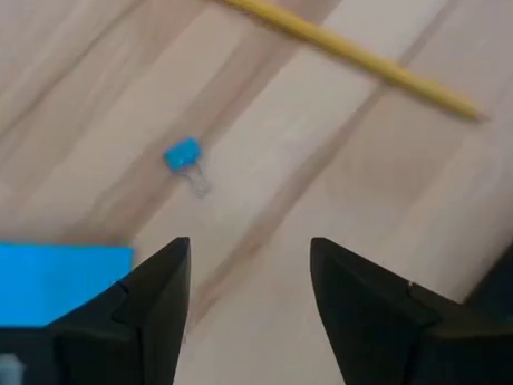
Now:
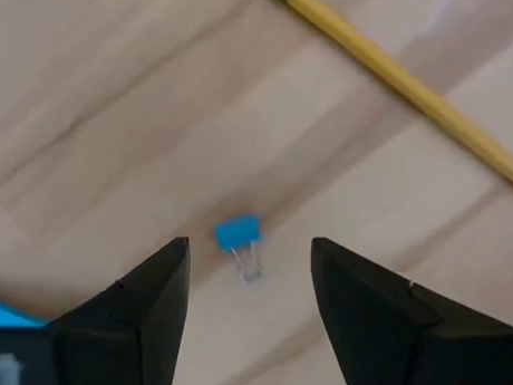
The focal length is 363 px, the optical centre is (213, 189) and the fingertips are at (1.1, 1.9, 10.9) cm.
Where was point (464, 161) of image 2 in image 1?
[347, 70]
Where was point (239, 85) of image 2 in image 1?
[158, 46]
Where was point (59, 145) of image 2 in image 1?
[29, 114]
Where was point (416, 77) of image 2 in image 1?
[294, 13]
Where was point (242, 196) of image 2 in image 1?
[179, 127]
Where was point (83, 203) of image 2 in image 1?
[54, 156]
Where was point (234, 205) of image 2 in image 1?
[175, 135]
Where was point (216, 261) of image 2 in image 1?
[172, 182]
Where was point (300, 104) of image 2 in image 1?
[208, 51]
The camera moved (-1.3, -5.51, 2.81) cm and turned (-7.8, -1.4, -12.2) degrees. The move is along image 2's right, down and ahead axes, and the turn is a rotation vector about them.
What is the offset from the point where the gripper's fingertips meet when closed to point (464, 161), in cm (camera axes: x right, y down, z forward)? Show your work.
Same point in image 1: (347, 70)
Lens distortion: small
Without the rotation = (347, 70) rotated by (7.8, 1.4, 12.2) degrees = (393, 46)
Shift in y = 46 − 161 = -115 px
Pixels from centre = 46 − 189 = -143 px
Depth = (focal length × move down − pixels from centre × move ahead) / shift = (363 × (-5.51) − (-143) × 2.81) / (-115) = (-2000.13 − (-401.83)) / (-115) = -1598.3 / (-115) = 13.9 cm
Right of the camera = (x − centre x) × depth / focal length = (464 − 213) × 13.9 / 363 = 9.6 cm
Down from the camera = (y − centre y) × depth / focal length = (161 − 189) × 13.9 / 363 = -1.1 cm
From the fingertips = (right, down, depth) − fingertips = (9.6, -1.1, 13.9) − (1.1, 1.9, 10.9) = (8.5, -3.0, 3.0) cm
Would closing now pinch that exact spot? no
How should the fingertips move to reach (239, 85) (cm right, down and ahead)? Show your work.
Same point in image 1: (158, 46)
Lens distortion: small
Without the rotation = (158, 46) rotated by (7.8, 1.4, 12.2) degrees = (202, -22)
Shift in y = -22 − 85 = -107 px
Pixels from centre = -22 − 189 = -211 px
Depth = (focal length × move down − pixels from centre × move ahead) / shift = (363 × (-5.51) − (-211) × 2.81) / (-107) = (-2000.13 − (-592.91)) / (-107) = -1407.22 / (-107) = 13.2 cm
Right of the camera = (x − centre x) × depth / focal length = (239 − 213) × 13.2 / 363 = 0.9 cm
Down from the camera = (y − centre y) × depth / focal length = (85 − 189) × 13.2 / 363 = -3.8 cm
From the fingertips = (right, down, depth) − fingertips = (0.9, -3.8, 13.2) − (1.1, 1.9, 10.9) = (-0.2, -5.7, 2.3) cm
Would closing now pinch that exact spot? no
